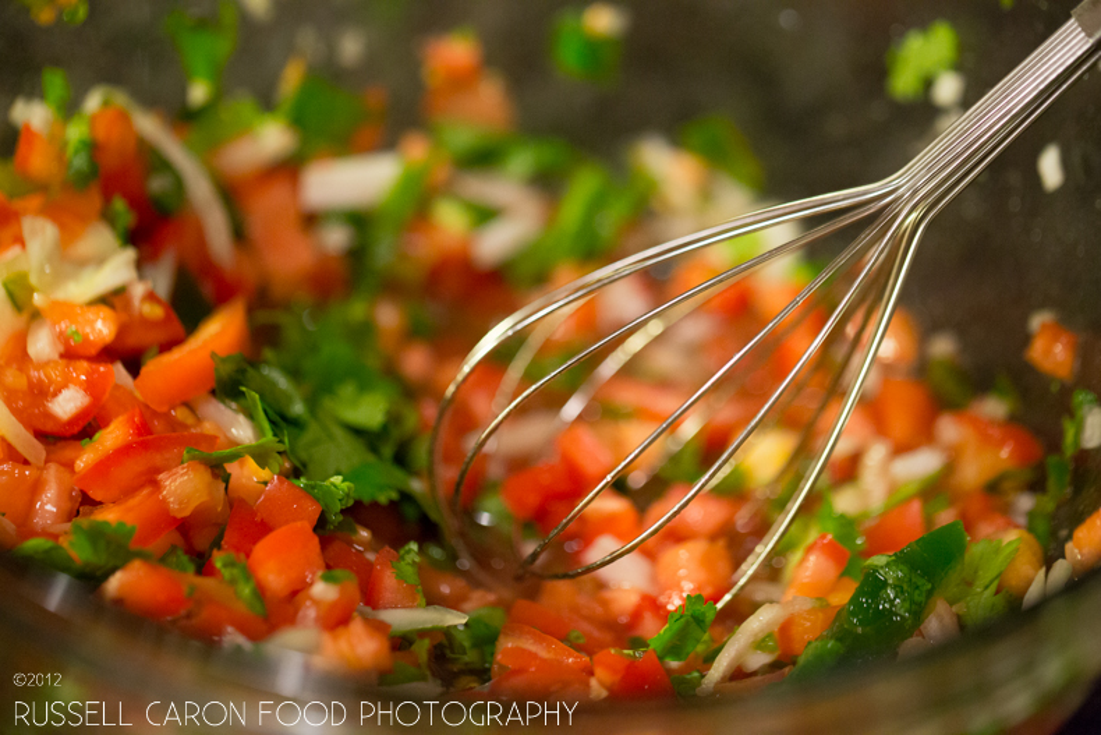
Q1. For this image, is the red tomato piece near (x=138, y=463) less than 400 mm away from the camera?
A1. Yes.

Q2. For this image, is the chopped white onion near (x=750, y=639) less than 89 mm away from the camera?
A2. No.

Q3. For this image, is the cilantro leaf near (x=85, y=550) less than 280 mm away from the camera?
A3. Yes.

